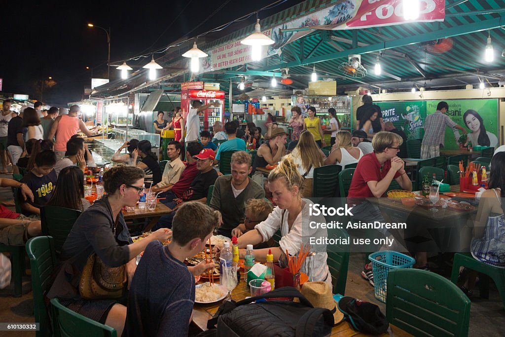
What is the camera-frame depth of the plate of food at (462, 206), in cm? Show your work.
Opposite edges: (447, 204), (474, 208)
True size across the line of sight ≈ 28.6 cm
Size in the image = sqrt((474 - 447)^2 + (208 - 204)^2) = 27 px
Focal length ≈ 390 px
Depth = focal length * true size / size in the image = 390 * 28.6 / 27 = 413.1 cm
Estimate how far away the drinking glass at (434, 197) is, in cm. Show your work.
Opposite edges: (434, 186), (434, 211)
True size across the line of sight ≈ 27.6 cm
Size in the image = 211 - 186 = 25 px
Depth = focal length * true size / size in the image = 390 * 27.6 / 25 = 430.6 cm
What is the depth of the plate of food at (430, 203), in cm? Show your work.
Opposite edges: (417, 202), (446, 203)
True size across the line of sight ≈ 32.2 cm
Size in the image = sqrt((446 - 417)^2 + (203 - 202)^2) = 29 px
Depth = focal length * true size / size in the image = 390 * 32.2 / 29 = 433.0 cm
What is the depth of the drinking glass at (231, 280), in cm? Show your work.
Opposite edges: (230, 262), (229, 300)
True size across the line of sight ≈ 23.3 cm
Size in the image = sqrt((230 - 229)^2 + (300 - 262)^2) = 38 px
Depth = focal length * true size / size in the image = 390 * 23.3 / 38 = 239.1 cm
